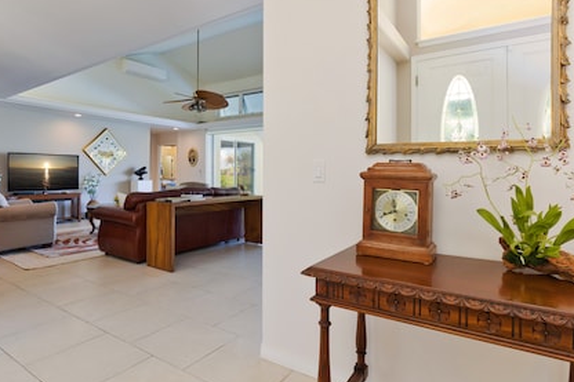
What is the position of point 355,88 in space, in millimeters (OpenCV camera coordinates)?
(339, -523, 1689)

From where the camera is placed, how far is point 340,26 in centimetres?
171

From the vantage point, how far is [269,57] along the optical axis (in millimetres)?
1945

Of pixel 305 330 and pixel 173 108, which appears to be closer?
pixel 305 330

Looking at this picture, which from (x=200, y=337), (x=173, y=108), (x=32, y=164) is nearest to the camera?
(x=200, y=337)

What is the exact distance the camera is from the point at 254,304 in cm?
285

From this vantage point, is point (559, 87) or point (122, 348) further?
point (122, 348)

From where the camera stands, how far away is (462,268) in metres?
1.28

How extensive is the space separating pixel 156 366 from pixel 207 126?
758 centimetres

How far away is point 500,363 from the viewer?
1.45 m

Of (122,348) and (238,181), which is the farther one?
(238,181)

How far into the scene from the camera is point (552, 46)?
1284 mm

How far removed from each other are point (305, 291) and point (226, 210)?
10.9 feet

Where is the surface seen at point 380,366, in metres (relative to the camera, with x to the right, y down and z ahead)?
(0.45, 0.85, 1.71)

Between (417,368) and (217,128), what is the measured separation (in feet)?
26.1

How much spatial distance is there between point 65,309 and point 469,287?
2.86 meters

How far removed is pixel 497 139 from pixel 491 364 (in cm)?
93

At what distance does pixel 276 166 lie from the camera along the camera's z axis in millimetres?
1952

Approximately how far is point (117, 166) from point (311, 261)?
26.8ft

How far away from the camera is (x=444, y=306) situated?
41.6 inches

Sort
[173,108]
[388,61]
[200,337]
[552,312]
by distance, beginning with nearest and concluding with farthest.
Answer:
[552,312] → [388,61] → [200,337] → [173,108]

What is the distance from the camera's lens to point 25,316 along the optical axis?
8.08 ft

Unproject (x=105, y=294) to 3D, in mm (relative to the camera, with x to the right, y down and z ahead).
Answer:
(-1635, 917, 2951)
